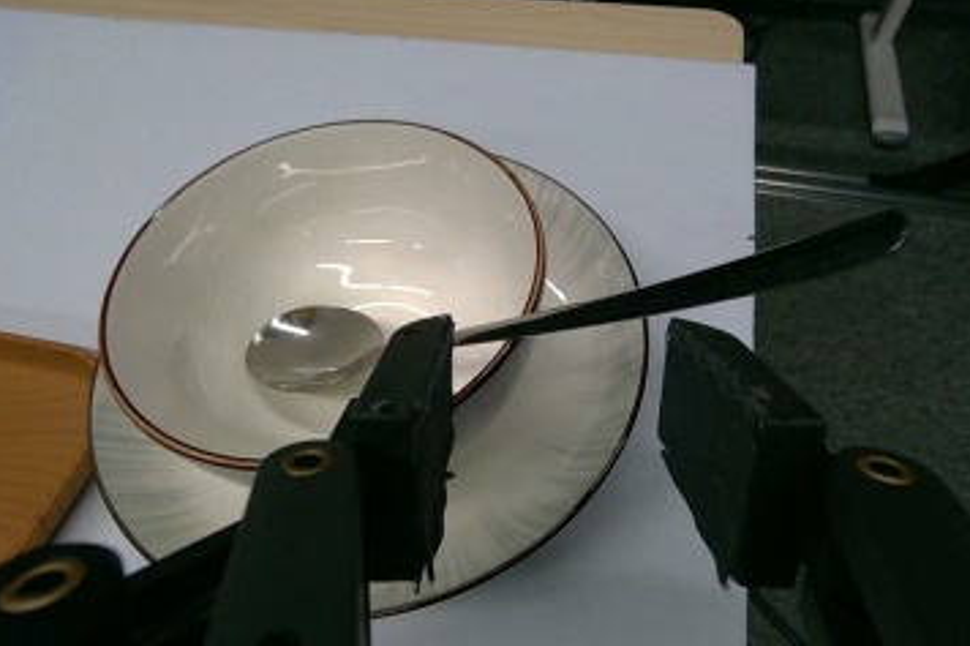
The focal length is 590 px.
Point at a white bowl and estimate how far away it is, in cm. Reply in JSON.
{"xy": [363, 216], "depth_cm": 20.2}
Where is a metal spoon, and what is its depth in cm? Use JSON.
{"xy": [320, 342], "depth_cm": 19.9}
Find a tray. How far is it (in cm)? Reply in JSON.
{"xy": [6, 380], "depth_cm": 22.7}
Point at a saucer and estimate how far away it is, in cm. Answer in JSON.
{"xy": [543, 423], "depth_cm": 19.6}
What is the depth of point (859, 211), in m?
1.170
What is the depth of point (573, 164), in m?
0.283
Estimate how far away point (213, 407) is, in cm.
17.4
